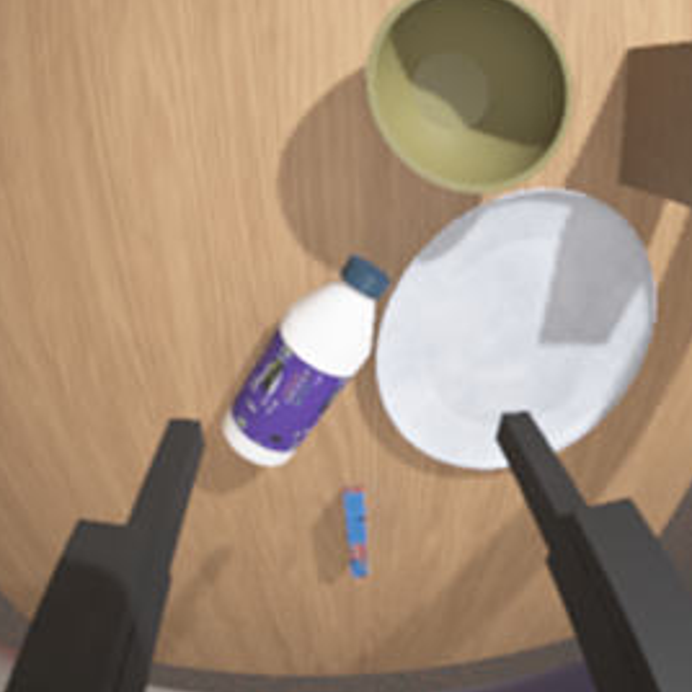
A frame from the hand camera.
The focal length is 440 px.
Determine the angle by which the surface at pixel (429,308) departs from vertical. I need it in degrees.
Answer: 81 degrees
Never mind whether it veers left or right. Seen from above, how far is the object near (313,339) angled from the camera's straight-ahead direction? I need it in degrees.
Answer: 37 degrees
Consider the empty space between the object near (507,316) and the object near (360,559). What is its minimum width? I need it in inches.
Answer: 2.9 inches
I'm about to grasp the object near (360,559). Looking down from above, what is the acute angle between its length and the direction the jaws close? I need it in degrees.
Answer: 85 degrees
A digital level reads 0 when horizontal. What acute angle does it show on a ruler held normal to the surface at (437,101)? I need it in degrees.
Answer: 90 degrees
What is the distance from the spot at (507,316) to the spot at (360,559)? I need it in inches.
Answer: 10.5 inches
